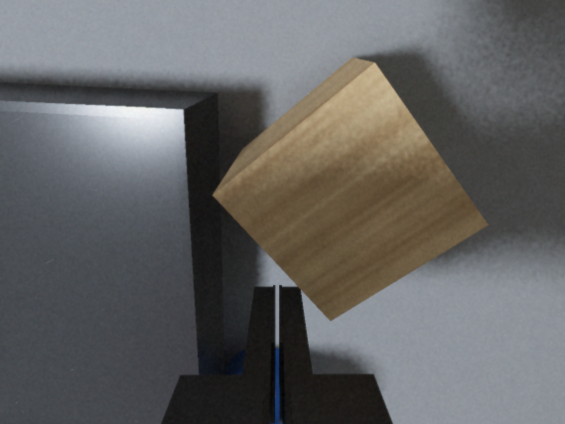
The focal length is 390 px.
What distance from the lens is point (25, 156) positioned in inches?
5.26

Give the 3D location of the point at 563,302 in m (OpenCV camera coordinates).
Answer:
(0.106, 0.034, 0.146)

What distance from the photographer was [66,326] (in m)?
0.162

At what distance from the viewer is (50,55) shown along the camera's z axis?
0.123 metres

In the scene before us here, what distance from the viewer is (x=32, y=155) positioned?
0.437 ft

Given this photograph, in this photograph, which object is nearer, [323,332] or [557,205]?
[557,205]

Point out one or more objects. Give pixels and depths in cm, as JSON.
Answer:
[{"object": "cube", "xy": [348, 191], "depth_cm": 8.7}]

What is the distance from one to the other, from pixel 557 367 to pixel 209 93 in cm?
17.2

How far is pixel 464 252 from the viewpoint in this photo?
141mm

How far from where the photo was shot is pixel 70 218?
5.59 inches

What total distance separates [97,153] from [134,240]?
34mm

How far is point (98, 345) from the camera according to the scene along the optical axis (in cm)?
16.5

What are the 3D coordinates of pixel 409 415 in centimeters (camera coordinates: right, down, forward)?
(5.6, 9.0, 17.3)

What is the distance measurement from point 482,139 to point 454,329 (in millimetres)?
76

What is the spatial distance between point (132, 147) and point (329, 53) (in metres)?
0.070

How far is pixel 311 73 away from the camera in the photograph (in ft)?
0.395
